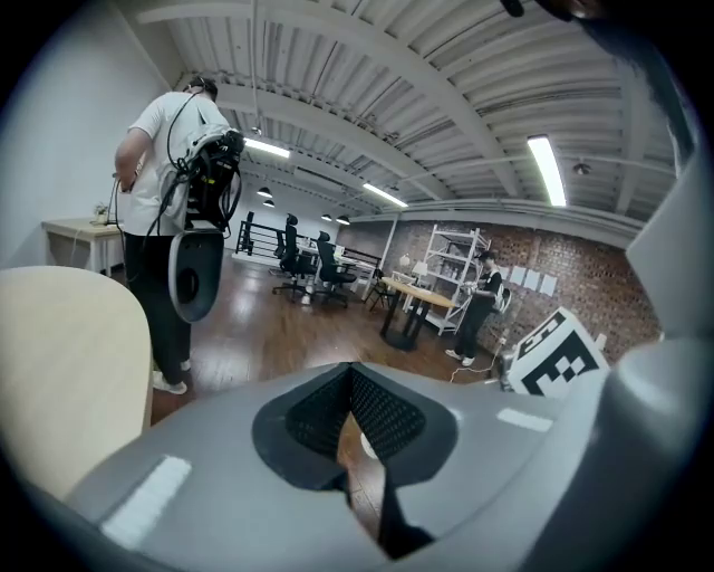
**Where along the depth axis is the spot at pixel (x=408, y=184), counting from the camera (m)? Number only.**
3.14

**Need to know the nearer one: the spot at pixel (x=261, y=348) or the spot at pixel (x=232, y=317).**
spot at pixel (x=261, y=348)

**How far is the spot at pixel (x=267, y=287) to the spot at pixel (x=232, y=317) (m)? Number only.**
1.02

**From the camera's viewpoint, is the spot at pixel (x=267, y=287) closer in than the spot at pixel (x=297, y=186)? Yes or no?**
yes

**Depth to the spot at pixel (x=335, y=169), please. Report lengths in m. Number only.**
3.29

